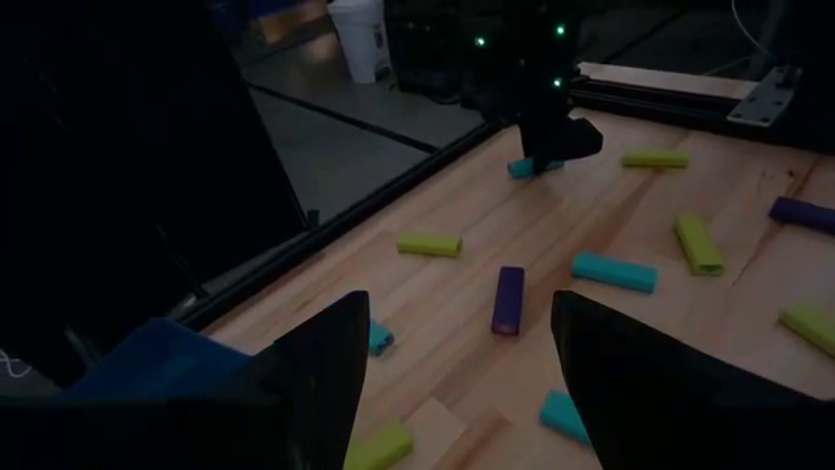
You're trying to reach the green block @ [702, 253]. Move left or right? Format: JSON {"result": "right"}
Does the end effector need a leftward or rightward shift to align with the small purple block @ [512, 274]? Format: JSON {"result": "right"}
how far forward must the claw go to be level with the green block @ [702, 253]
(Unit: millimetres) Format: JSON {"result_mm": 282}
Going 200 mm along the direction the fingers point: short of the small purple block @ [512, 274] still? Format: JSON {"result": true}
